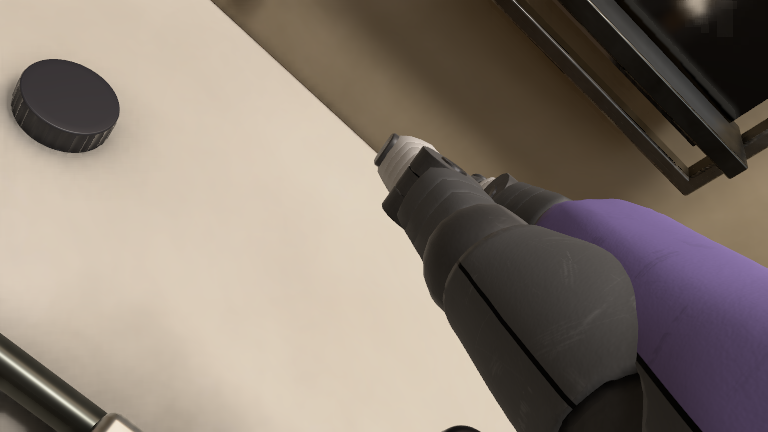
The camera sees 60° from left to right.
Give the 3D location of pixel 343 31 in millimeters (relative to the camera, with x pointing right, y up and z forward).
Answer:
(-102, 467, 1669)

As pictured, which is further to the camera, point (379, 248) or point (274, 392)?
point (379, 248)

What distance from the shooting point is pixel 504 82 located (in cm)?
161.0

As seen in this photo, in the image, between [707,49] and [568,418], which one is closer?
[568,418]

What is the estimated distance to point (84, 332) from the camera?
12.51 inches

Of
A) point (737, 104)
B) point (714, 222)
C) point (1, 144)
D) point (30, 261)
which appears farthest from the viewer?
point (714, 222)

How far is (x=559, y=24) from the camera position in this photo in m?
1.49

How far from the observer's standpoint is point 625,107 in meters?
1.33

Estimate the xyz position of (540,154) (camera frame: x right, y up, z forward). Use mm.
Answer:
(400, 157, 1688)

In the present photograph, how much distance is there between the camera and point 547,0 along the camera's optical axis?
1.47 metres

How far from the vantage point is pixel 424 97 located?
5.582ft

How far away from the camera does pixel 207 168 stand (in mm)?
421

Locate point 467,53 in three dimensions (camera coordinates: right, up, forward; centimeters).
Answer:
(20.2, 39.4, 159.8)

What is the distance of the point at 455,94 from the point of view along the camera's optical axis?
166.9 centimetres

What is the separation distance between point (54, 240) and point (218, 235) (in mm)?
93

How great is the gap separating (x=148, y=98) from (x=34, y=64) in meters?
0.07

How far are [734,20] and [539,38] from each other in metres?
0.34

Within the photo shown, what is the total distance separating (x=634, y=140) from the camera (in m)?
1.34

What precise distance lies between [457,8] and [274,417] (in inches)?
53.04

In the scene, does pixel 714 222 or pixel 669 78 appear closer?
pixel 669 78

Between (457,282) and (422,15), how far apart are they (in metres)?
1.55

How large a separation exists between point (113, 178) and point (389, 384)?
20.8cm

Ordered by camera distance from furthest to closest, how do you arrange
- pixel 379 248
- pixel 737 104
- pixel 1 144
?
pixel 737 104
pixel 379 248
pixel 1 144
